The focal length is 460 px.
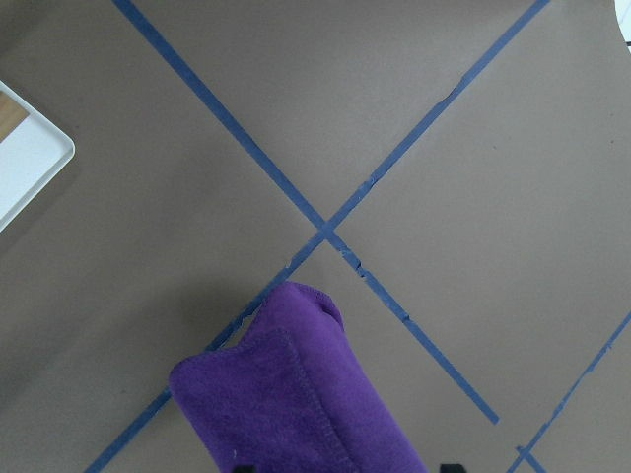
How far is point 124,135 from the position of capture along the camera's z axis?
327 mm

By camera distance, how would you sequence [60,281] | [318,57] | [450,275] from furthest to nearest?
[450,275]
[318,57]
[60,281]

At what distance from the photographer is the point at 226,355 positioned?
1.015ft

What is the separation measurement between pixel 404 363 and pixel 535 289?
0.183 meters

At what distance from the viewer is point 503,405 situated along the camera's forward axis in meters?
0.529

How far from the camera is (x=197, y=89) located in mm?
341

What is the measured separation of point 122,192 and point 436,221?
11.14 inches

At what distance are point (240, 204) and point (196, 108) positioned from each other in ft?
0.260

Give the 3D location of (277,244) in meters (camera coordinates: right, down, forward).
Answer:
(-0.032, 0.005, 0.387)

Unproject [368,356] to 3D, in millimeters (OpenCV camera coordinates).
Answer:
(50, 113, 443)

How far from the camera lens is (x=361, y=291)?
42.8 centimetres

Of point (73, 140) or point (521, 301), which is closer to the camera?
point (73, 140)

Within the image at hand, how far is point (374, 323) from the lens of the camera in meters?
0.439

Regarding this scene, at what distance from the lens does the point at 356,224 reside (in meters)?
0.413

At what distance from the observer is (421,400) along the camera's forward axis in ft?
1.570

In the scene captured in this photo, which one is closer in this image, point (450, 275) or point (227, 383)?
point (227, 383)

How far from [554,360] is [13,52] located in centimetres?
60.9

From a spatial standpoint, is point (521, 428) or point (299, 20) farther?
point (521, 428)

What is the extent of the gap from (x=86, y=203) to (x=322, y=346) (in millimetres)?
194

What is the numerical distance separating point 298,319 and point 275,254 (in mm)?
87

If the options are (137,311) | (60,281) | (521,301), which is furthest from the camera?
(521,301)

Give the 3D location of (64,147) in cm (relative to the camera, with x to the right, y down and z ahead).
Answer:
(-17.2, -6.3, 31.3)

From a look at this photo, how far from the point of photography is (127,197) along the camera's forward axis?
13.17 inches
